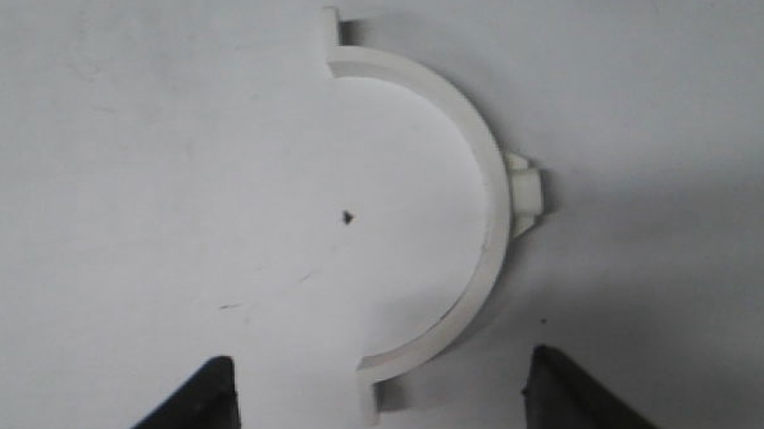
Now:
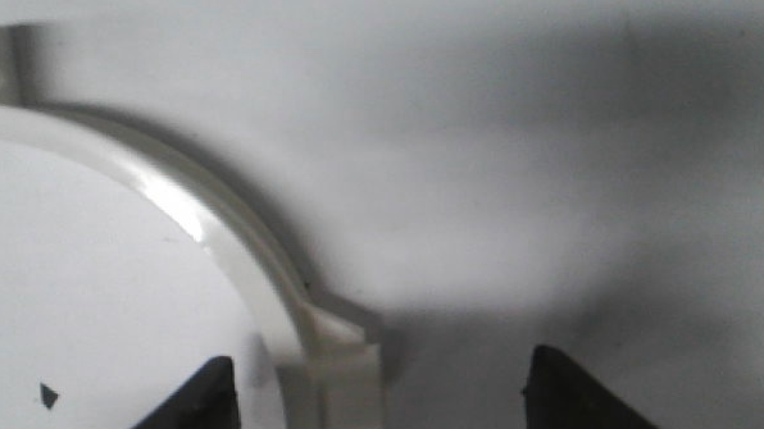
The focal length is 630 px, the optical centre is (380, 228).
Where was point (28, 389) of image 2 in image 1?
[336, 213]
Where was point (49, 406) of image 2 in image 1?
[347, 223]
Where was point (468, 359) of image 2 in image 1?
[583, 188]
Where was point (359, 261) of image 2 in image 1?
[519, 135]
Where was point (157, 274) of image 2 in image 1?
[407, 147]
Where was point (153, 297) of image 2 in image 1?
[405, 159]
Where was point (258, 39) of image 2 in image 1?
[462, 20]
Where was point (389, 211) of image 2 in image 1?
[534, 107]
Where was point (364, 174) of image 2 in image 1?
[520, 87]
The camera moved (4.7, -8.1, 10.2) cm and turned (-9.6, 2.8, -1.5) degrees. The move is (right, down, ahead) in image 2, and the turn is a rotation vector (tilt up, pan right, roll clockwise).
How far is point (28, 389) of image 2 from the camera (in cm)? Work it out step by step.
Same point in image 1: (336, 213)
Lens distortion: small
Corrected for the turn = (336, 213) rotated by (9.6, -2.8, 1.5) degrees = (306, 104)
Shift in y = 104 − 389 = -285 px
Pixels from centre = 104 − 228 = -124 px
Depth = (focal length × move down − pixels from centre × move ahead) ÷ shift = (630 × (-8.1) − (-124) × 10.2) ÷ (-285) = (-5103 − (-1264.8)) ÷ (-285) = -3838.2 ÷ (-285) = 13.5 cm
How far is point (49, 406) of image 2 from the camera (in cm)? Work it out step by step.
Same point in image 1: (347, 223)
Lens distortion: small
Corrected for the turn = (347, 223) rotated by (9.6, -2.8, 1.5) degrees = (317, 115)
Shift in y = 115 − 406 = -291 px
Pixels from centre = 115 − 228 = -113 px
Depth = (focal length × move down − pixels from centre × move ahead) ÷ shift = (630 × (-8.1) − (-113) × 10.2) ÷ (-291) = (-5103 − (-1152.6)) ÷ (-291) = -3950.4 ÷ (-291) = 13.6 cm
